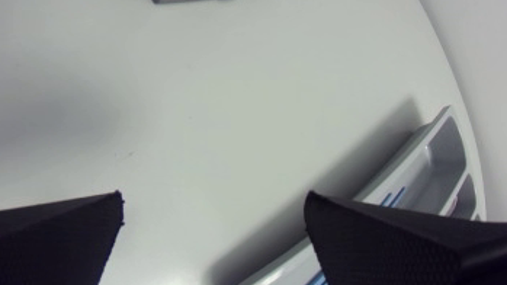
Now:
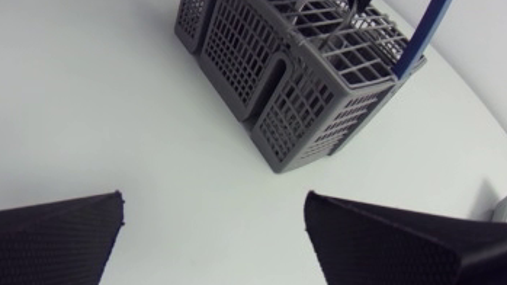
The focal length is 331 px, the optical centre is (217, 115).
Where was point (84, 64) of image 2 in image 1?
out of view
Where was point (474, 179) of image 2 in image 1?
[397, 92]
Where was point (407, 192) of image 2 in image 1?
[308, 69]
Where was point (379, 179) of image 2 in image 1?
[276, 43]
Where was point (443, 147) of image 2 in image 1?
[371, 46]
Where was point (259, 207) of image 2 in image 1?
[115, 28]
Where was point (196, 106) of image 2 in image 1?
out of view
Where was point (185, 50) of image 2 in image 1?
out of view
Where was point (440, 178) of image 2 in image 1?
[357, 73]
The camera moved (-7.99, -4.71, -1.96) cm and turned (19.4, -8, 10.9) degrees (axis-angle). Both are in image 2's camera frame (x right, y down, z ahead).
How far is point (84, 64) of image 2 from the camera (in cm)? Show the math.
Match in image 1: out of view, so can't triangulate
Depth: about 31.3 cm
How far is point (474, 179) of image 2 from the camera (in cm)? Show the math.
Match in image 1: (397, 92)
Lens distortion: too large to triangulate
Depth: about 37.2 cm
